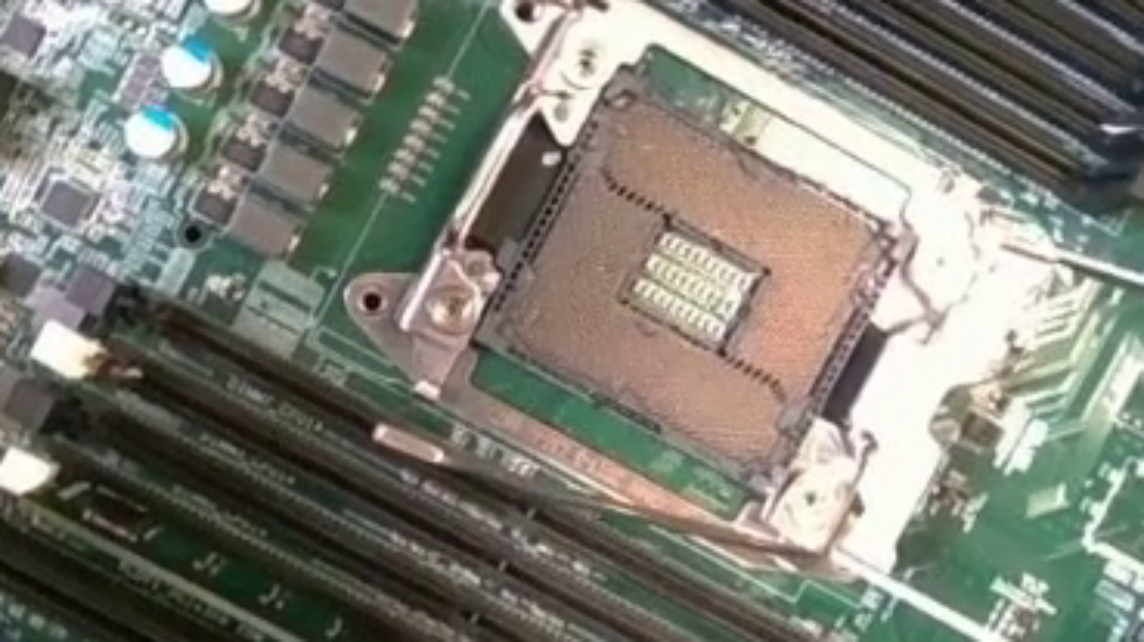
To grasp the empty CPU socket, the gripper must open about 6 cm.
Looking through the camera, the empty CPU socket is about 21 cm away.
